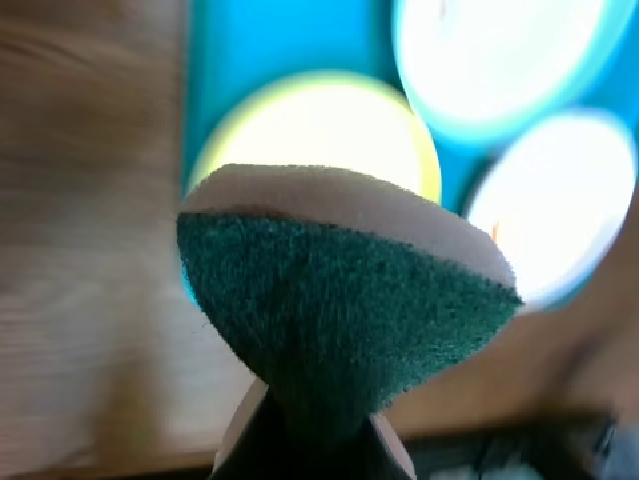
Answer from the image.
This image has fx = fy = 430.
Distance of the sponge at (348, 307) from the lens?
Roughly 61 mm
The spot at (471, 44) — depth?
Roughly 309 mm
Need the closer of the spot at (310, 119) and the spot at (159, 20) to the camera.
The spot at (159, 20)
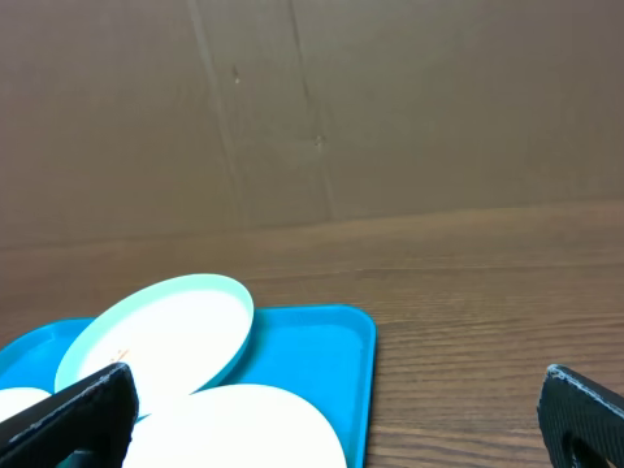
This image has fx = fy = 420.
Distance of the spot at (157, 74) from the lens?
Roughly 634 mm
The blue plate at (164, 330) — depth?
Roughly 457 mm
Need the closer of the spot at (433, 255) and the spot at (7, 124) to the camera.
The spot at (433, 255)
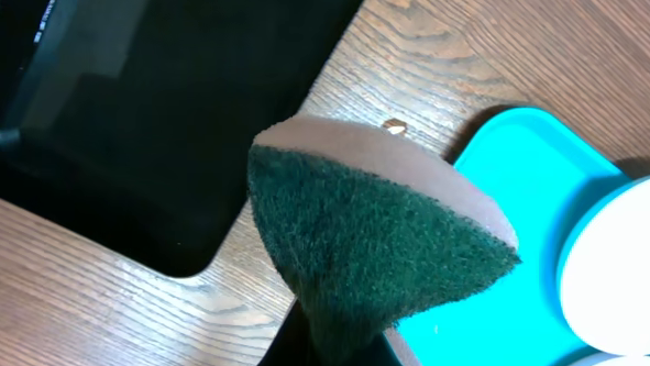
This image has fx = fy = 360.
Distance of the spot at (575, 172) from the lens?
Roughly 313 mm
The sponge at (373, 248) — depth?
Roughly 61 mm
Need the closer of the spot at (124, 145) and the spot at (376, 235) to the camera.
The spot at (376, 235)
